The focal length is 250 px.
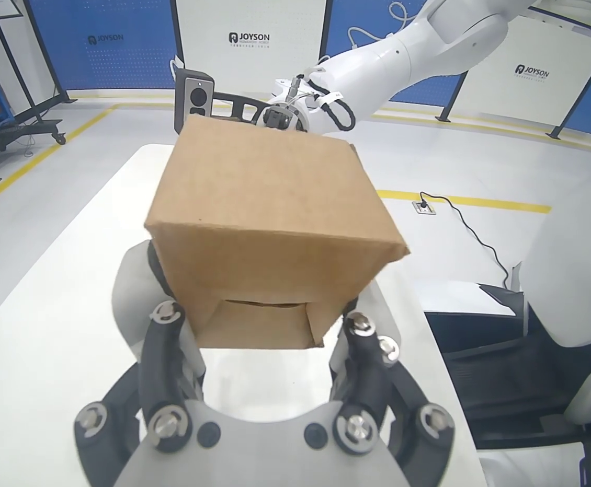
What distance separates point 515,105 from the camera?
308.7cm

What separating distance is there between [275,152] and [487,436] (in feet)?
2.859

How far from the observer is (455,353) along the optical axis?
0.678 metres

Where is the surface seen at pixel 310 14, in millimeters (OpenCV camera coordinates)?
(151, -2147, 2384)

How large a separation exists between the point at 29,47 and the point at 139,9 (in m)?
1.281

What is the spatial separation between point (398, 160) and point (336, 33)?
1.445m

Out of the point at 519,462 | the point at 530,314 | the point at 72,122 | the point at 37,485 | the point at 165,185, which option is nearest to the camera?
the point at 165,185

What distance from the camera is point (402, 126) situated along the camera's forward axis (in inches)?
111.08

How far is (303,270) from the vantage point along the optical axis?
0.086 m

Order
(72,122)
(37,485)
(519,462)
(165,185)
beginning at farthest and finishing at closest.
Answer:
1. (72,122)
2. (519,462)
3. (37,485)
4. (165,185)

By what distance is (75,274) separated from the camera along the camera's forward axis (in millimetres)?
324

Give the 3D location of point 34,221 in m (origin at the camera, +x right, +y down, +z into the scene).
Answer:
(-1.481, -0.135, 1.206)

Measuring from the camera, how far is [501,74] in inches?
111.96

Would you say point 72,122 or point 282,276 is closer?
point 282,276

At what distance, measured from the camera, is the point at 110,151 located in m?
1.845

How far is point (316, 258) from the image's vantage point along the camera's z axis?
82 mm

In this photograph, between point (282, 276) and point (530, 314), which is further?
point (530, 314)

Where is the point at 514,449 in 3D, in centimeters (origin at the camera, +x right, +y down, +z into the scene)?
(42.4, 39.2, 45.3)

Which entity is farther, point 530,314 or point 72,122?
point 72,122

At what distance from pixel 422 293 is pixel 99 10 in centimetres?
365.0

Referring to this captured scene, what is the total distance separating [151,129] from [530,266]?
8.878ft

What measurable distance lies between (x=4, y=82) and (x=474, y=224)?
410.8 centimetres

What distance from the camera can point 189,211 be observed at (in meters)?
0.068
